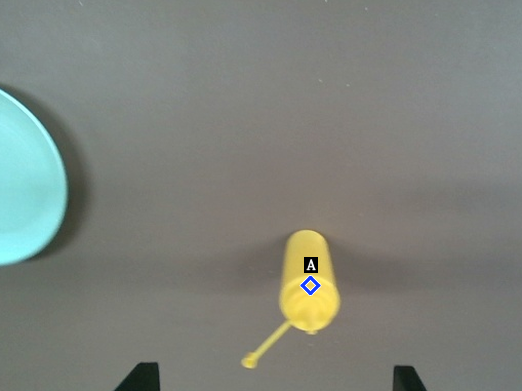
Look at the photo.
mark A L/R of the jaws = right
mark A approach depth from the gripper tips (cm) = 15.9
